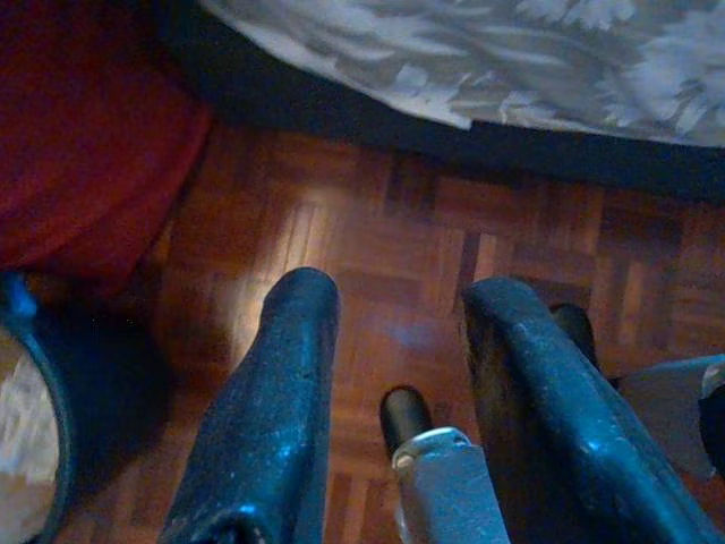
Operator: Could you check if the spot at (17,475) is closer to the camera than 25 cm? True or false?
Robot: false
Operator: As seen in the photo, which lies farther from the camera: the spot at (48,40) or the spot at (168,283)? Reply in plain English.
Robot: Of the spot at (48,40) and the spot at (168,283), the one with the larger depth is the spot at (168,283).
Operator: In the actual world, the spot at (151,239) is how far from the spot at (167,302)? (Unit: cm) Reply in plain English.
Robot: Taking depth into account, the spot at (151,239) and the spot at (167,302) are 9.4 cm apart.
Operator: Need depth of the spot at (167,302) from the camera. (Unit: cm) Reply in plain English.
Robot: Seen from the camera, the spot at (167,302) lies at a depth of 66.7 cm.
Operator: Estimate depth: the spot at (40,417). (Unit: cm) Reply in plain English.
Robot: The spot at (40,417) has a depth from the camera of 51.0 cm.
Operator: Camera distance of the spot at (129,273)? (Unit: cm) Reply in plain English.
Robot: In this image, the depth of the spot at (129,273) is roughly 62.5 cm.
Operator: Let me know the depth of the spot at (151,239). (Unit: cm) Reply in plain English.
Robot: The estimated depth of the spot at (151,239) from the camera is 63.9 cm.
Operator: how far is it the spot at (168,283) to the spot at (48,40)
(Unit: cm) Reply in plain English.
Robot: The straight-line distance between the spot at (168,283) and the spot at (48,40) is 35.8 cm.
